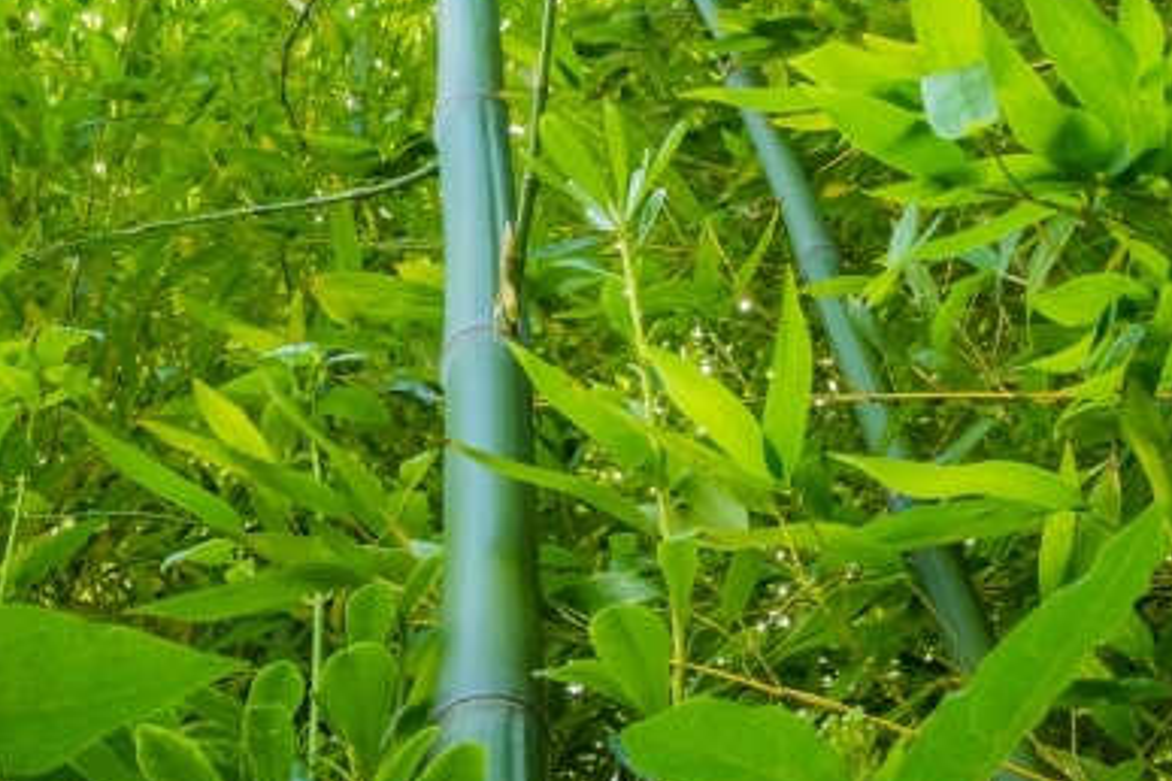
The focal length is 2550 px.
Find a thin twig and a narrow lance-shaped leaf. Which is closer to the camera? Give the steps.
Thin twig: at (237, 213), depth ≈ 151.7 cm
Narrow lance-shaped leaf: at (1019, 685), depth ≈ 70.2 cm
Depths: 70.2 < 151.7
Answer: narrow lance-shaped leaf
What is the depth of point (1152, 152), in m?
0.97
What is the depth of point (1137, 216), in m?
1.01
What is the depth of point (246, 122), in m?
2.02
